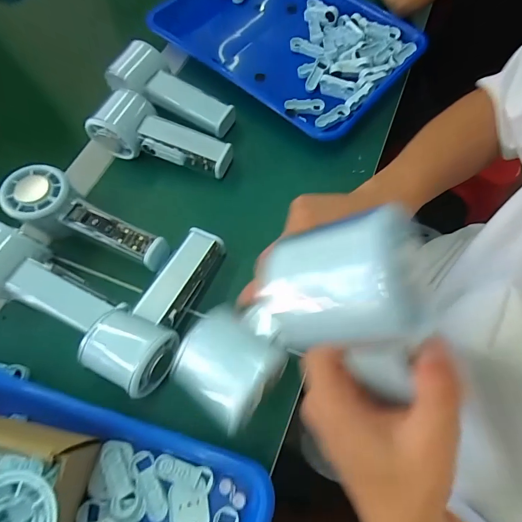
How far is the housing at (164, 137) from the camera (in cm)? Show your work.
Edge pixels: (99, 109), (224, 175)
Actual span ≈ 16.2 cm
Span in pixels = √((224 − 99)² + (175 − 109)²) = 141 px
Focal length ≈ 350 px
Distance from the camera = focal length × actual span ÷ span in pixels = 350 × 16.2 ÷ 141 = 40.2 cm
